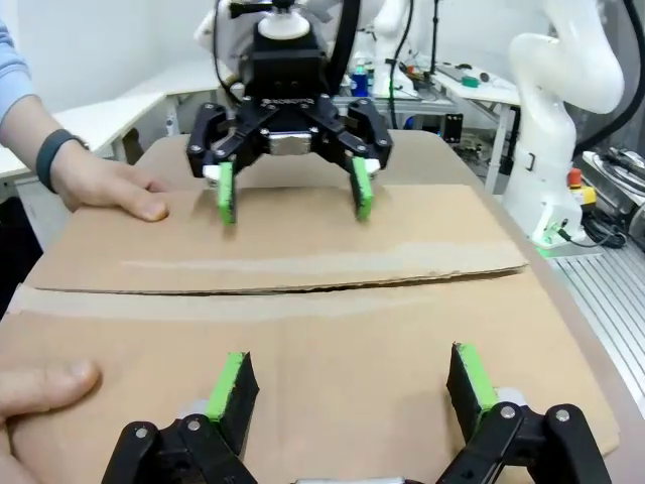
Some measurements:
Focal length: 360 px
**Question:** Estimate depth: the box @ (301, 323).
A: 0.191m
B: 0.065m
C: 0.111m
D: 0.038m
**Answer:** A

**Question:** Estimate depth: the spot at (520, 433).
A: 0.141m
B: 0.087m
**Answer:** B

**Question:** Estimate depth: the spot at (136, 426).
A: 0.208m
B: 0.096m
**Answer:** B

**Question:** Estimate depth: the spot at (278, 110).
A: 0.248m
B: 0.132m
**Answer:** A

